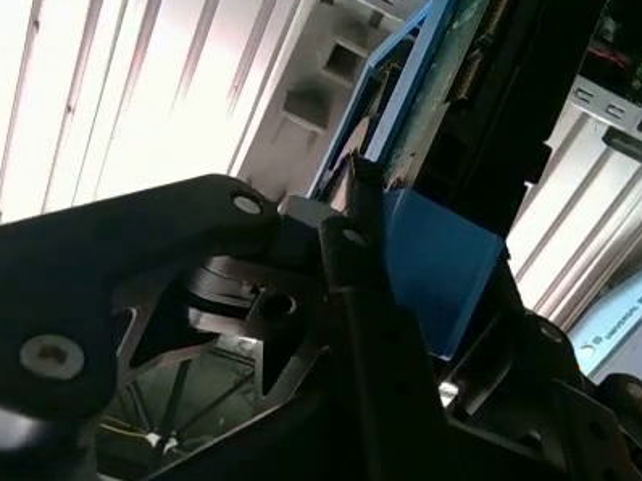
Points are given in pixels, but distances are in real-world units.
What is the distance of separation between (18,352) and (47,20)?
521 mm

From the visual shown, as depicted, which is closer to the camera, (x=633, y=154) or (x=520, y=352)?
(x=520, y=352)

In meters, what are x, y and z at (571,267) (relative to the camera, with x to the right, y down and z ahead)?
(0.252, 0.027, 0.623)

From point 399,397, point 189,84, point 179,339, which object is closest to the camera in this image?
point 399,397

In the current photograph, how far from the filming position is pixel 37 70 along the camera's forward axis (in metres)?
0.545

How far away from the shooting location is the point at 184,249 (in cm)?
9.6

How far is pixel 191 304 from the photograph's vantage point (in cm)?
10.7

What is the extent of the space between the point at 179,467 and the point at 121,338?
0.031 m

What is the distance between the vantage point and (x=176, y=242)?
95mm

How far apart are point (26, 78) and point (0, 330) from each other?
0.539 m

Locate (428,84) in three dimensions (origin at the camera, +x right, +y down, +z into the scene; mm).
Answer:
(28, -40, 165)

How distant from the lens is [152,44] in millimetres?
529

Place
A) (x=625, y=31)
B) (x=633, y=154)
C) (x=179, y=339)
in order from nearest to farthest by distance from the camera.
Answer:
(x=179, y=339) → (x=633, y=154) → (x=625, y=31)

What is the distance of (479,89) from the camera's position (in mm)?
134

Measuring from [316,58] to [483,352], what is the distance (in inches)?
15.64

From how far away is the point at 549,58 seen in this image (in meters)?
0.134

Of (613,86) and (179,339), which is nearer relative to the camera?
(179,339)

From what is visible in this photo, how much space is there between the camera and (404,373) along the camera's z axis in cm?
8.4

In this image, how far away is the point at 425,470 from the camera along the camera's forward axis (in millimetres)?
70

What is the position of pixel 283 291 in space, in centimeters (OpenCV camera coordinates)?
(-0.6, 0.9, 11.0)

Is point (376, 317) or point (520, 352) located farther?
point (520, 352)

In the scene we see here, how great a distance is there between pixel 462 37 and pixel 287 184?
1.425 ft

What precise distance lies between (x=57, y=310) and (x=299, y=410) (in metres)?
0.031
